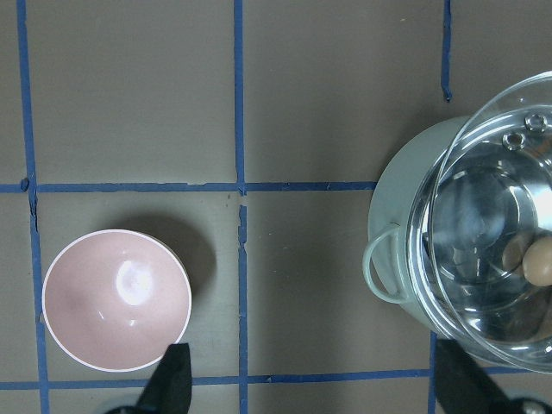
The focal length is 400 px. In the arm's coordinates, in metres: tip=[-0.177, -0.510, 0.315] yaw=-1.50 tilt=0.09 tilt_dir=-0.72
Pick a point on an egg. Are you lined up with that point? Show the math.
Egg: pixel (537, 259)
Going straight down, the gripper lands at: (274, 243)
Gap right in the picture ~ 0.284 m
Gap up in the picture ~ -0.017 m
Picture right, in the arm's axes = (cos(yaw), sin(yaw)) = (cos(-1.50), sin(-1.50)) = (0.071, -0.997)
Picture up, in the arm's axes = (-sin(yaw), cos(yaw)) = (0.997, 0.071)
Move = gap right * picture right + gap up * picture up = 0.284 * (0.071, -0.997) + (-0.017) * (0.997, 0.071) = (0.003, -0.284) m
Goal = tip + move = (-0.177, -0.510) + (0.003, -0.284) = (-0.174, -0.794) m
Distance to move = sqrt(0.003**2 + (-0.284)**2) = 0.284 m
Lined up (within 0.02 m)? 0.284 >= 0.02, so no
